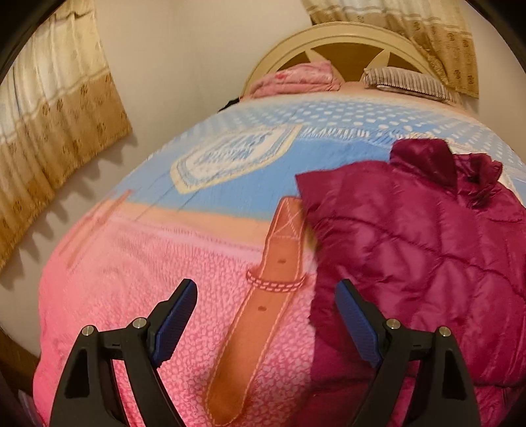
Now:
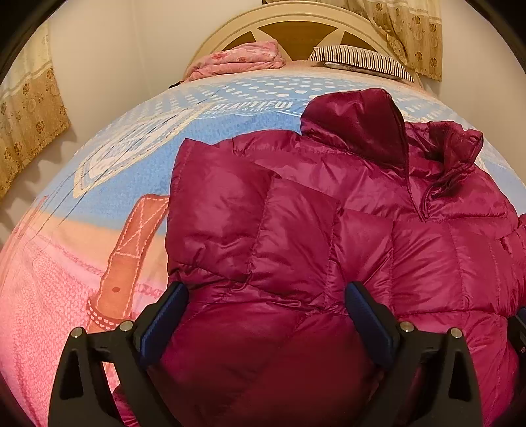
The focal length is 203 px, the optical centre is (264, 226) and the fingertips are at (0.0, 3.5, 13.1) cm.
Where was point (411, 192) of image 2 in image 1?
[460, 204]
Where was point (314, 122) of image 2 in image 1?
[400, 157]
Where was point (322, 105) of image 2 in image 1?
[405, 146]
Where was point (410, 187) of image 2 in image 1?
[459, 201]
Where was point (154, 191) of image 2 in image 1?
[292, 194]
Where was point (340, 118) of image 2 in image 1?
[418, 156]
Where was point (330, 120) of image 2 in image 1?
[411, 157]
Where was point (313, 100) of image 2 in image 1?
[398, 141]
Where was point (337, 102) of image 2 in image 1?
[415, 145]
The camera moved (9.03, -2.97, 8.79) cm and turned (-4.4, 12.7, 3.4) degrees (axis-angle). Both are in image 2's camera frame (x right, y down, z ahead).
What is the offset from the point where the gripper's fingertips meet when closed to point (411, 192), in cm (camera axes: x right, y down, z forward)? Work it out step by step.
Same point in image 1: (460, 204)
Lens distortion: too large to triangulate
Depth by eye ≈ 14.1 cm
Right of the camera ≈ 12.8 cm
Down from the camera ≈ -3.0 cm
From the fingertips = (right, down, depth) - fingertips = (12.8, -3.0, 14.1) - (0.0, 3.5, 13.1) = (12.8, -6.5, 1.0) cm
Between the fingers? no
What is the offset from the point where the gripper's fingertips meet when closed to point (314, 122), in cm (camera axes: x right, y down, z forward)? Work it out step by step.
Same point in image 1: (400, 157)
Lens distortion: too large to triangulate
Depth by eye ≈ 18.5 cm
Right of the camera ≈ 5.1 cm
Down from the camera ≈ -10.7 cm
From the fingertips = (right, down, depth) - fingertips = (5.1, -10.7, 18.5) - (0.0, 3.5, 13.1) = (5.1, -14.2, 5.4) cm
Between the fingers? no
